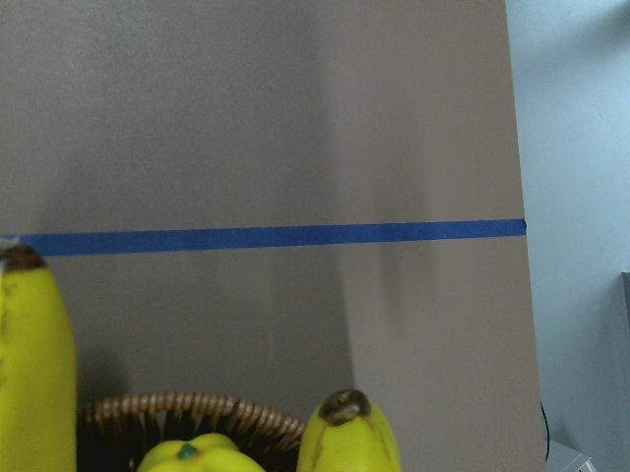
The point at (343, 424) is 9.8 cm above the table.
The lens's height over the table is 22.8 cm.
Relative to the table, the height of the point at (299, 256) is 0.0 cm.
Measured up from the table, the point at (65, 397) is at 7.4 cm.
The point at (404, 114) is 0.0 cm above the table.
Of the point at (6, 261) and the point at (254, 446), the point at (6, 261) is higher.
